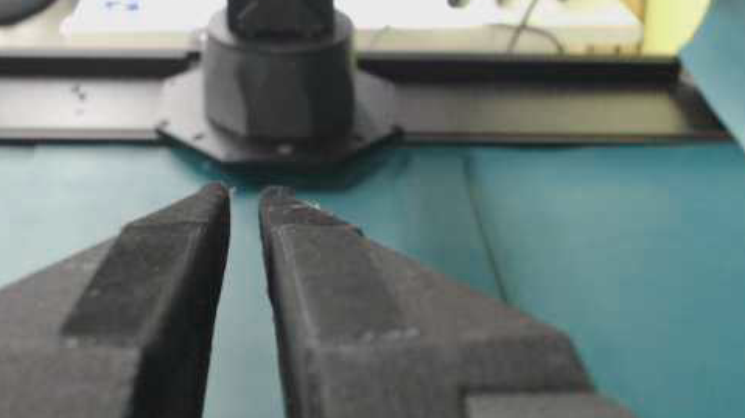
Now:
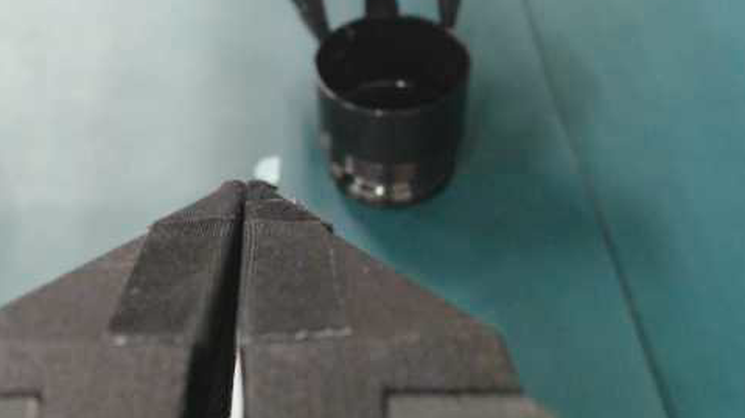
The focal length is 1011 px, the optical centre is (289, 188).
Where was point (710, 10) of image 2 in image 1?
[684, 337]
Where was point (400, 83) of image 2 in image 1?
hidden
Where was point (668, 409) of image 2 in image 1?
out of view
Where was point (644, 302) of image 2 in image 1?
out of view
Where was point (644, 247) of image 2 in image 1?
out of view
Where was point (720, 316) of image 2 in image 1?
out of view
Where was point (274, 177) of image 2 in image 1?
out of view
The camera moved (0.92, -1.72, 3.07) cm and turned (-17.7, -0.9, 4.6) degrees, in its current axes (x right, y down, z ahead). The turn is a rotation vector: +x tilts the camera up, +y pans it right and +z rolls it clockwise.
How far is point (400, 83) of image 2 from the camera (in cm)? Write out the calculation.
Same point in image 1: hidden, so can't triangulate
Estimated depth: about 49.5 cm
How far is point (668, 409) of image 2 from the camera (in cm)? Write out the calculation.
Same point in image 1: out of view, so can't triangulate
Estimated depth: about 40.5 cm
